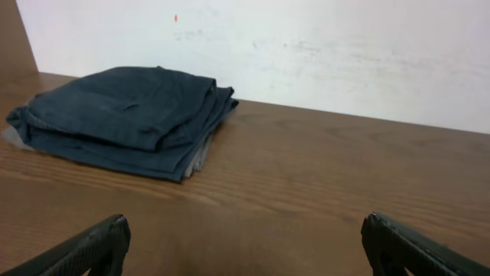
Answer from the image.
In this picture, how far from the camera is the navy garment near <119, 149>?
Close to 34.5 centimeters.
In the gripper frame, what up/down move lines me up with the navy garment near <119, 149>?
The gripper should go 9.4 centimeters down.
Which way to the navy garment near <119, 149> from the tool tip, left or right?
Left!
